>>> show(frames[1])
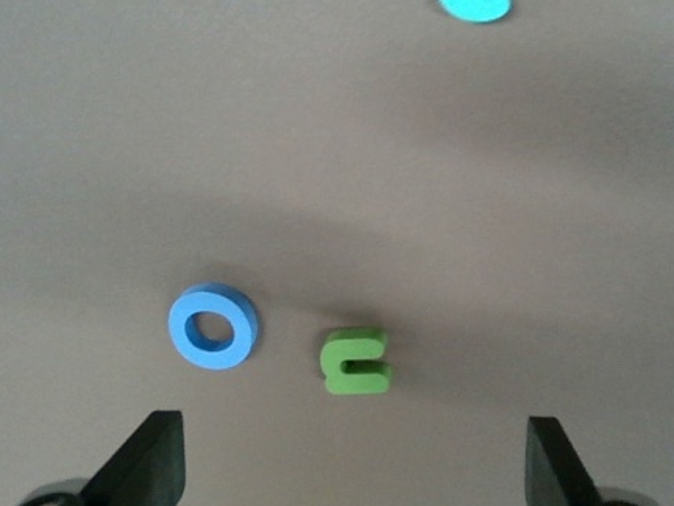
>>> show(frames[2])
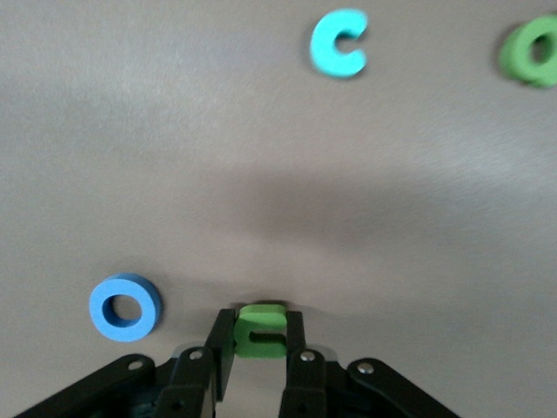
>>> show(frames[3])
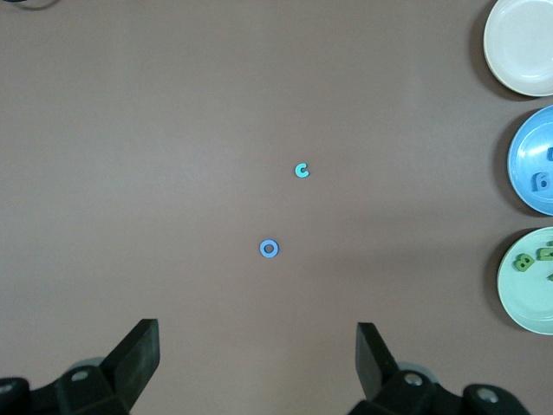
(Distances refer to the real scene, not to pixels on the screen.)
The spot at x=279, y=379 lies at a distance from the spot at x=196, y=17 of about 26.9 in.
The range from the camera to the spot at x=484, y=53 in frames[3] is 22.9 in.
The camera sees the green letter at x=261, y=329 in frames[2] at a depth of 6.0 in.
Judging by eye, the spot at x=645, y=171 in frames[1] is 7.2 in from the camera.
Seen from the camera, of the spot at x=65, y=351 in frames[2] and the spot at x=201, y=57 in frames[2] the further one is the spot at x=65, y=351 in frames[2].
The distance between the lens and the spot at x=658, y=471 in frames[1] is 8.9 in.
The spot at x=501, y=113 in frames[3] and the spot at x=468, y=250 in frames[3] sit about 10.1 in from each other.
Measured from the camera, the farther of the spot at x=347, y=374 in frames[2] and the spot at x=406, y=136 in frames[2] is the spot at x=406, y=136 in frames[2].
